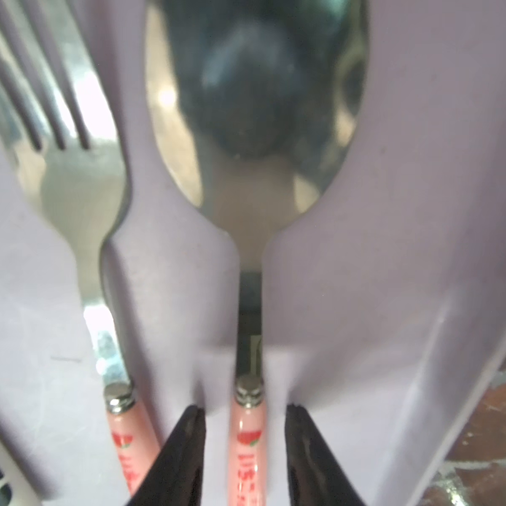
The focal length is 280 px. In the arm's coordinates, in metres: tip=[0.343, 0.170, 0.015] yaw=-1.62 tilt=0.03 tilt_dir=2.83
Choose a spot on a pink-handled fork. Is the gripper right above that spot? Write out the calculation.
Pink-handled fork: at (76, 184)
Spot straight below the gripper: (247, 416)
Error right in the image ≈ -0.039 m
Error up in the image ≈ 0.072 m
Image right, in the arm's axes = (cos(yaw), sin(yaw)) = (cos(-1.62), sin(-1.62)) = (-0.049, -0.999)
Image up, in the arm's axes = (-sin(yaw), cos(yaw)) = (0.999, -0.049)
Move = error right * image right + error up * image up = -0.039 * (-0.049, -0.999) + 0.072 * (0.999, -0.049) = (0.074, 0.035) m
New position = tip + move = (0.343, 0.170) + (0.074, 0.035) = (0.417, 0.205) m
Length of the move = sqrt(0.074^2 + 0.035^2) = 0.082 m
Lined up (within 0.02 m)? 0.082 >= 0.02, so no
